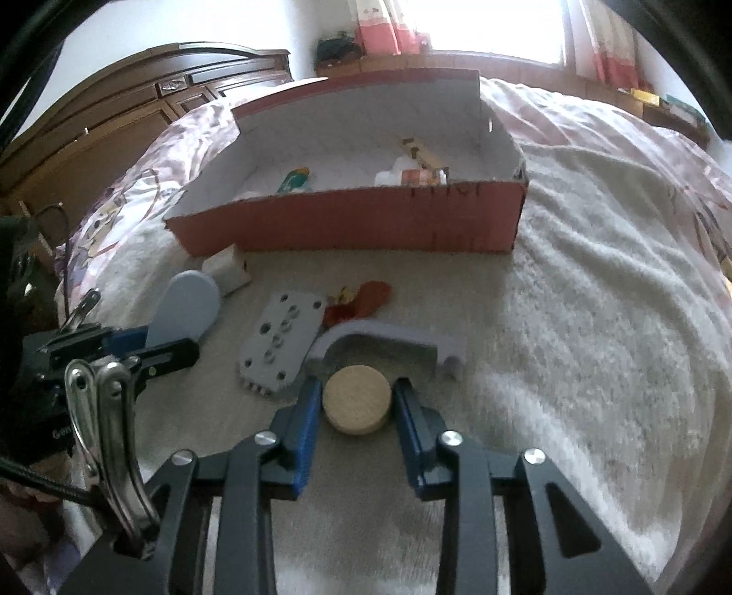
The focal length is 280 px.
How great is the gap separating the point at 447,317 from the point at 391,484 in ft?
0.28

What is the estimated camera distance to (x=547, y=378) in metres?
0.11

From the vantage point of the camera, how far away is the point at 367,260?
17.6cm

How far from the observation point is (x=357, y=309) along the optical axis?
5.78 inches

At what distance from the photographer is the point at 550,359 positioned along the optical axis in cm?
11.5

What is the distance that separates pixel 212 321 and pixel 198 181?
16.2cm

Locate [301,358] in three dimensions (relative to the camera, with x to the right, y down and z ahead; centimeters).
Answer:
(-2.7, 2.3, 13.9)

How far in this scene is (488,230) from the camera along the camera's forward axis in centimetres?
14.5

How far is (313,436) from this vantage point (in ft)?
0.30

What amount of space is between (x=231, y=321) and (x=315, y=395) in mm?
100

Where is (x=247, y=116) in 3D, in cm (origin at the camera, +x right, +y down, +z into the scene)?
(-12.4, -22.8, 24.8)

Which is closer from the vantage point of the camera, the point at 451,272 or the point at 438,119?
the point at 451,272

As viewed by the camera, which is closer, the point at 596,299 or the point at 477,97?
the point at 596,299

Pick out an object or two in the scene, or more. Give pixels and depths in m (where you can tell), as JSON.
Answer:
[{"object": "grey arched bracket", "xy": [389, 339], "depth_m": 0.126}, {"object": "dark wooden headboard", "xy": [115, 101]}, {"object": "small red toy", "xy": [362, 298], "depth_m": 0.151}, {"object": "round tan disc", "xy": [357, 403], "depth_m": 0.112}, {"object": "cream blanket", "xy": [595, 343], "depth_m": 0.111}]

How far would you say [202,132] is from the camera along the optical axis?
0.53m

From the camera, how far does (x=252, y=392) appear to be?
0.14 m

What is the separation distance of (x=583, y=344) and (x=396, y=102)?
25.9 cm

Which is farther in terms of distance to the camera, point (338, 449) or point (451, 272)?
point (451, 272)
